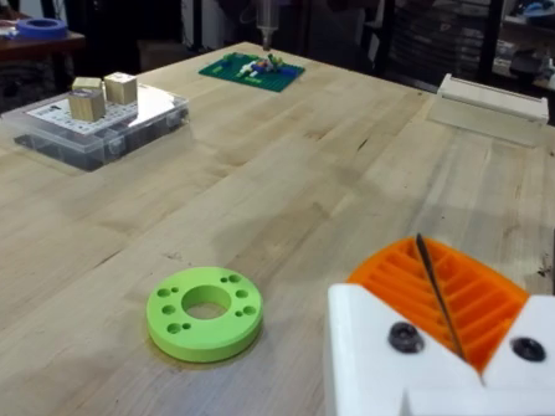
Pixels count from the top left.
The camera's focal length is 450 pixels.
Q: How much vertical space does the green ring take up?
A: I'd say 2.1 centimeters.
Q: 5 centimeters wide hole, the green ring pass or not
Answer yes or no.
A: No
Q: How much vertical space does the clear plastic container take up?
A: Its top is 3.7 centimeters up.
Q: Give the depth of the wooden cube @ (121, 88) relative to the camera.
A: Its depth is about 57.0 centimeters.
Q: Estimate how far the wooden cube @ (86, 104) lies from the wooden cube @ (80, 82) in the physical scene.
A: Roughly 4.1 centimeters.
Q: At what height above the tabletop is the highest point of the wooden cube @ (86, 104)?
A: It reaches 6.5 centimeters.
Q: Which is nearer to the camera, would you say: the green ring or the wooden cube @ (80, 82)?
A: That would be the green ring.
